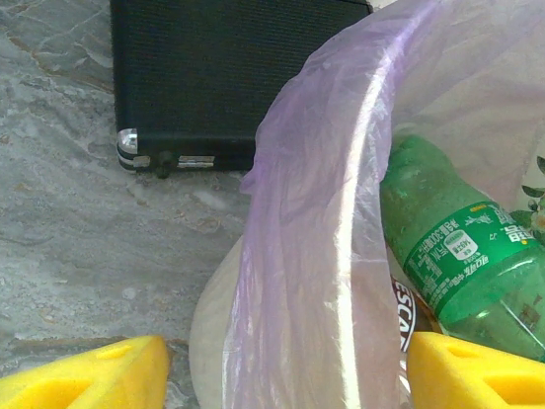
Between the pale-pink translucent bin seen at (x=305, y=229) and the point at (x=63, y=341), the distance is 301 mm.
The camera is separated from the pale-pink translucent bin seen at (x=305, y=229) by 79 mm.
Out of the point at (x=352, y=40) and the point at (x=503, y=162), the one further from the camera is the point at (x=503, y=162).
